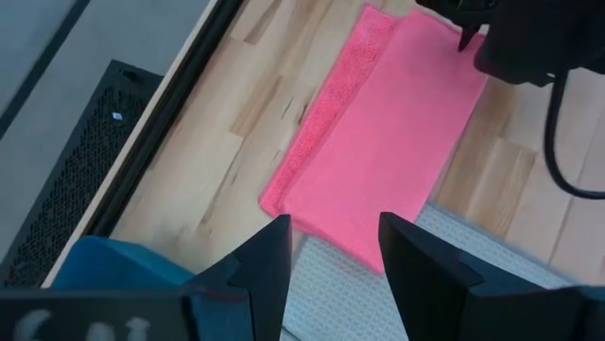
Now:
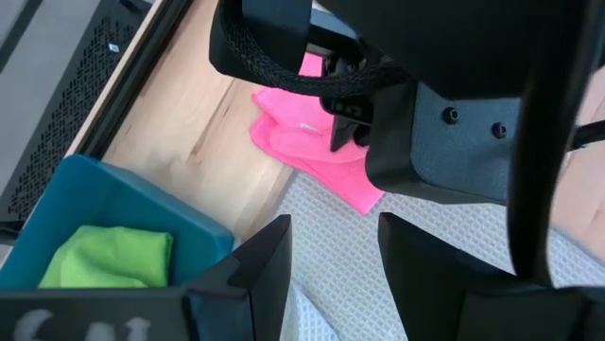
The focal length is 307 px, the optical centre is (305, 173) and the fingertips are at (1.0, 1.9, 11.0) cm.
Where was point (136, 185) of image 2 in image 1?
[145, 260]
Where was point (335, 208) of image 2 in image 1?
[346, 270]
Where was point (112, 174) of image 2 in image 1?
[122, 253]
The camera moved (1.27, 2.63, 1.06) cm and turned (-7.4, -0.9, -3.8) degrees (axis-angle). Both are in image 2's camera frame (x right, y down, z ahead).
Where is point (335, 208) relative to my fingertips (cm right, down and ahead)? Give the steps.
In image 1: (346, 270)
Lens distortion: small
Without the rotation = (346, 270) rotated by (7.4, 0.9, 3.8) degrees = (344, 231)
Shift in y = 231 - 208 = 23 px
Pixels from centre = 231 - 173 = 58 px
Depth = (focal length · move down - pixels from centre · move ahead) / shift = (307 · 2.63 - 58 · 1.06) / 23 = (807.41 - 61.48) / 23 = 745.93 / 23 = 32.4 cm
Right of the camera = (x - centre x) · depth / focal length = (335 - 305) · 32.4 / 307 = 3.2 cm
Down from the camera = (y - centre y) · depth / focal length = (208 - 173) · 32.4 / 307 = 3.7 cm
From the fingertips = (right, down, depth) - fingertips = (3.2, 3.7, 32.4) - (1.0, 1.9, 11.0) = (2.2, 1.8, 21.4) cm
Is that point where the fingertips would close? no
